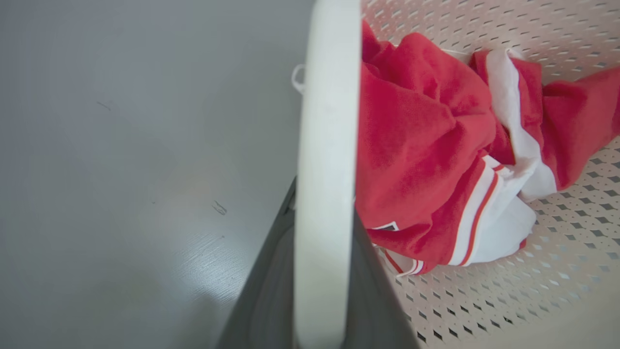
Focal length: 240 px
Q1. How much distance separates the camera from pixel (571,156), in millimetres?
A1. 150

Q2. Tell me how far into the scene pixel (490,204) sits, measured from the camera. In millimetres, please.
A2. 154

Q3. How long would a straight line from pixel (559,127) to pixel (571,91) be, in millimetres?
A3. 24

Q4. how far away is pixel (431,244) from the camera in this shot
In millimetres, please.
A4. 160

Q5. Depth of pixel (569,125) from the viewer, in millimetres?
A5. 149

